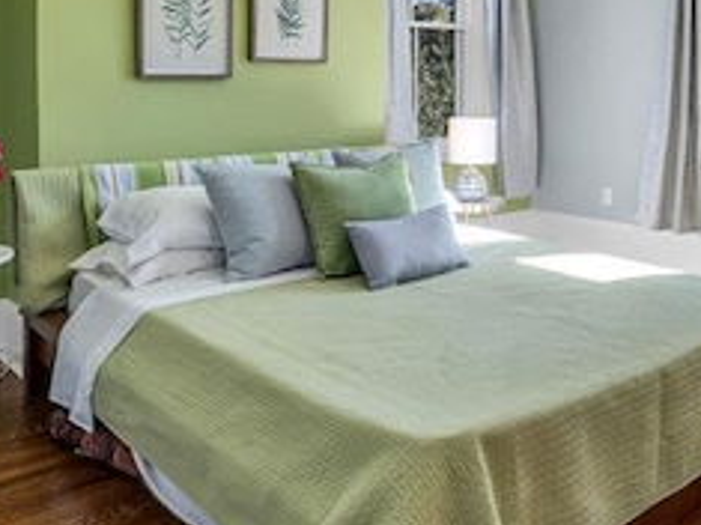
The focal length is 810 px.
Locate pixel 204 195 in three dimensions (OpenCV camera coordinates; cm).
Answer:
(-52, -28, 327)

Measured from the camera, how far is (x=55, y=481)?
2.85 metres

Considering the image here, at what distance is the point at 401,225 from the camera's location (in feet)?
10.0

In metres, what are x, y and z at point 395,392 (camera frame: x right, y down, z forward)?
(0.12, 0.29, 1.98)

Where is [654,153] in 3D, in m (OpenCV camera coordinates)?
(1.86, -0.65, 4.65)

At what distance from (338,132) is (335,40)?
1.57 ft

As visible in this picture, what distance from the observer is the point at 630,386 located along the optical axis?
201cm

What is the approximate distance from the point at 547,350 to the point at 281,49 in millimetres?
2329

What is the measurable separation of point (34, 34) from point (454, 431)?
2561mm

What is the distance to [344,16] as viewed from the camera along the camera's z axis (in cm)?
414

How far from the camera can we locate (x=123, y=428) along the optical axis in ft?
8.61

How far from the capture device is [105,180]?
136 inches

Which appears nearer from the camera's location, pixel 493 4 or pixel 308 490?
pixel 308 490

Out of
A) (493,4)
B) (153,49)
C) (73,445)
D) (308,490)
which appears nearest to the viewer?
(308,490)

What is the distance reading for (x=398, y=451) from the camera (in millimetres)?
1727

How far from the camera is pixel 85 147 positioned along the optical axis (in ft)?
11.8

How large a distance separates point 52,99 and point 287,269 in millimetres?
1213

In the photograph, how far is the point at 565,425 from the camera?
6.16 feet

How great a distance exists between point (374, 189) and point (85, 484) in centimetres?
132

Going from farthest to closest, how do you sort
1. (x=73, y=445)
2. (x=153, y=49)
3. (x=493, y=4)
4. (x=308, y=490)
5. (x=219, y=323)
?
(x=493, y=4) > (x=153, y=49) > (x=73, y=445) > (x=219, y=323) > (x=308, y=490)

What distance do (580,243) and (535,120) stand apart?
895 mm

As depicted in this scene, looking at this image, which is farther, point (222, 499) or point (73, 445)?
point (73, 445)

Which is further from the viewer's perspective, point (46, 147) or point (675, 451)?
point (46, 147)
